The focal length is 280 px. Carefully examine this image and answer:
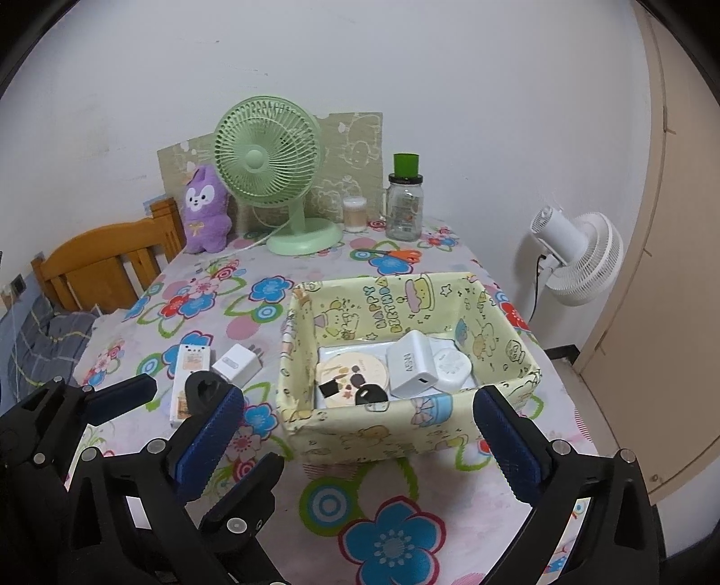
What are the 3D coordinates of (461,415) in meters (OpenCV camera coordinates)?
(0.070, 0.072, 0.168)

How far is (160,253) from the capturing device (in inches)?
26.93

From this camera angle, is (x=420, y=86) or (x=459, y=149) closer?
(x=420, y=86)

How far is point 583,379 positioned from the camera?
102.4cm

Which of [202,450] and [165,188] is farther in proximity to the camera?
[165,188]

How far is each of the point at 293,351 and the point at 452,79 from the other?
2.270ft

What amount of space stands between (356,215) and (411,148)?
0.731 ft

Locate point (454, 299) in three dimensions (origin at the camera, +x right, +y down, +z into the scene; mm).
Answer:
(109, -11, 301)

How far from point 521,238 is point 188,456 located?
91.3 cm

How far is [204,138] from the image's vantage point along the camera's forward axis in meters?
0.521

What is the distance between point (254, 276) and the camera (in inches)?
19.42

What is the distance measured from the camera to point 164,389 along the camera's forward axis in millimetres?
285

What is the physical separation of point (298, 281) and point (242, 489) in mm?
411

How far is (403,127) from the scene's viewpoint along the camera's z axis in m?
0.551

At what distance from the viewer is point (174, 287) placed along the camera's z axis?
18.89 inches

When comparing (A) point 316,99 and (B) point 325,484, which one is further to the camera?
(A) point 316,99

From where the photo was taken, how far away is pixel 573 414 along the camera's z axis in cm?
23.1

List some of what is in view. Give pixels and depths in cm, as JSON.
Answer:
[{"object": "purple plush", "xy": [204, 212], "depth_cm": 54.6}, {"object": "round printed compact", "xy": [350, 371], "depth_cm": 28.9}, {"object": "white fan", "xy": [576, 261], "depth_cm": 55.2}, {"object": "swab pot", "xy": [355, 213], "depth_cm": 60.7}, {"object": "yellow cartoon-print box", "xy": [382, 433], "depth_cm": 16.8}, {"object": "white charger block", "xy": [411, 368], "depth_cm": 25.6}]
